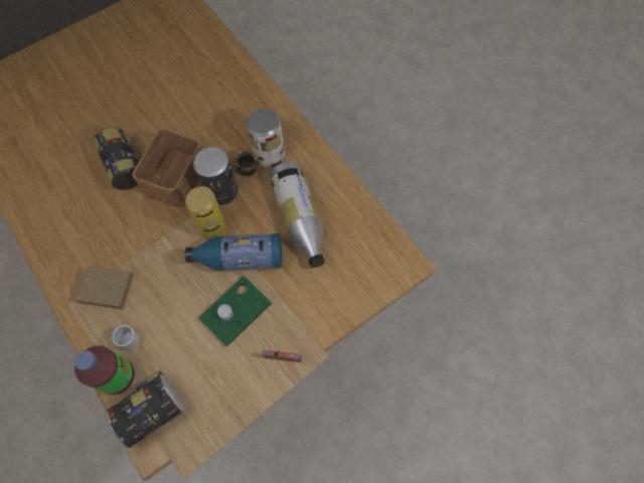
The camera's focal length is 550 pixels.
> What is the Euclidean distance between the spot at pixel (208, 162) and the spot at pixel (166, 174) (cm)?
~17 centimeters
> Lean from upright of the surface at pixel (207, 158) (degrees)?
~90°
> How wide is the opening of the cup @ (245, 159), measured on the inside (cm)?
~4 centimeters
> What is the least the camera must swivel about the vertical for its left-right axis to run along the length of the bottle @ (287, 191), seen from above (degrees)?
~72°
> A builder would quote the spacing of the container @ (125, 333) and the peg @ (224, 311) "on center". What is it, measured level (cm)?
~18 centimeters
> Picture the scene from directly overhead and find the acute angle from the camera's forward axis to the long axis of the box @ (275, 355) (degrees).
~80°
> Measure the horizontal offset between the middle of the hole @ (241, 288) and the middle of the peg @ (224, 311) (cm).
~6 centimeters
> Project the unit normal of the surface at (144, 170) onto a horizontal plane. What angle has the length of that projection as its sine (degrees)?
~90°
